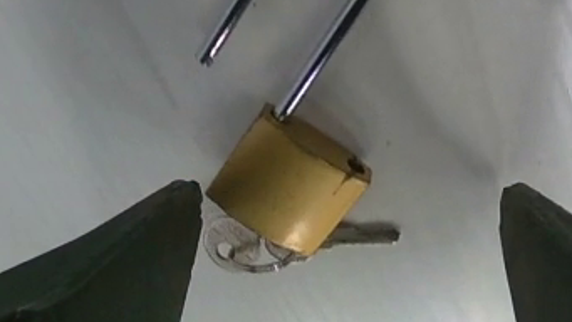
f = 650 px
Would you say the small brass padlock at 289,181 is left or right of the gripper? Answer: I'm going with left.
